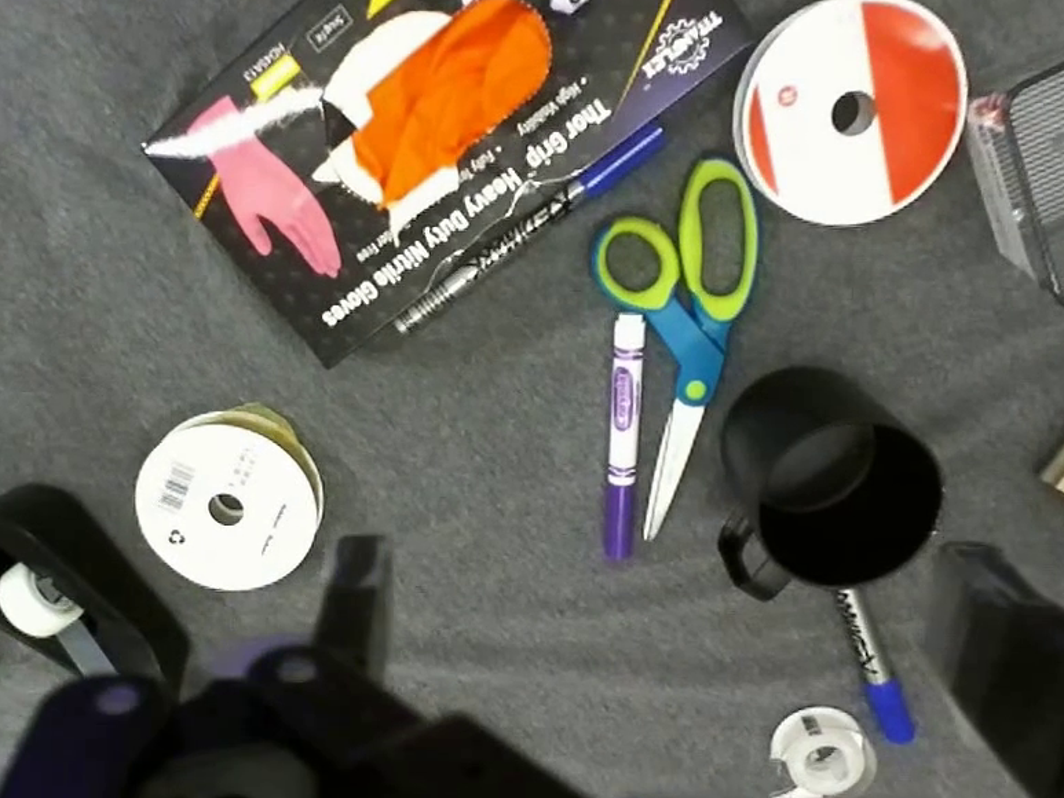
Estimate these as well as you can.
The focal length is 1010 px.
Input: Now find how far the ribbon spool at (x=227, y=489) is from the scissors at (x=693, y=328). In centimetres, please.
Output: Approximately 26.2 cm.
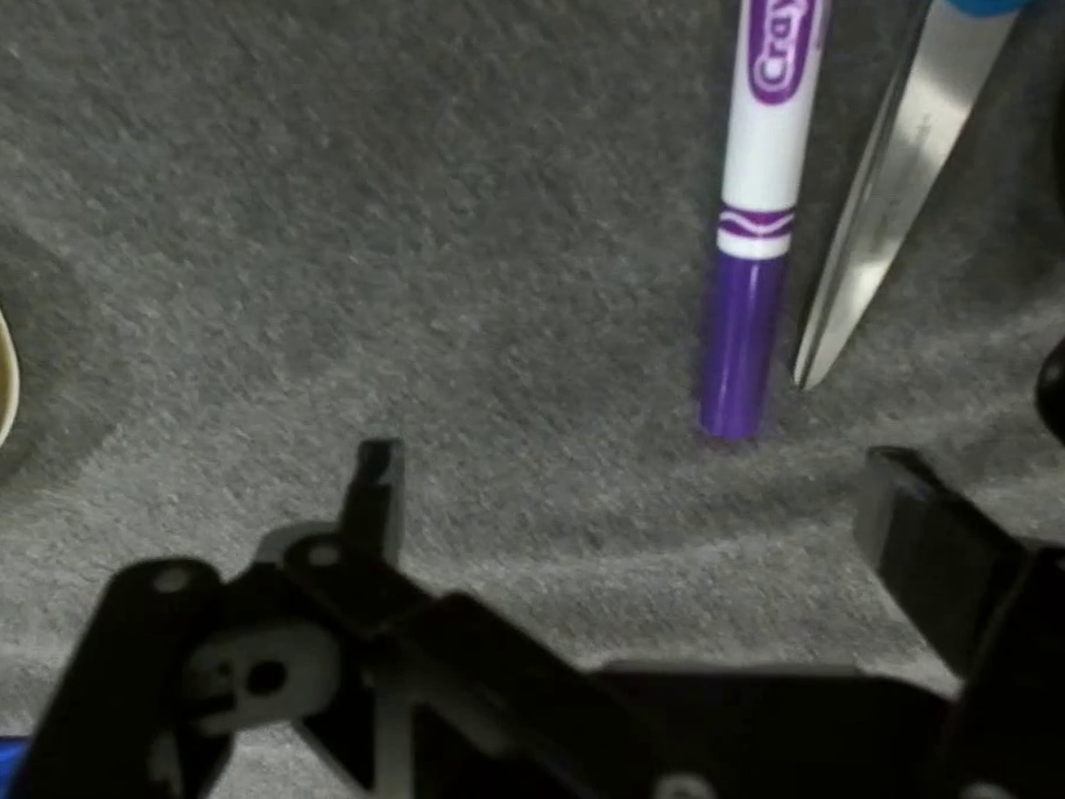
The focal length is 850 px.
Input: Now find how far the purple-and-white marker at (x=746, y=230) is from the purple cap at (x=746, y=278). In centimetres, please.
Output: Approximately 1.1 cm.
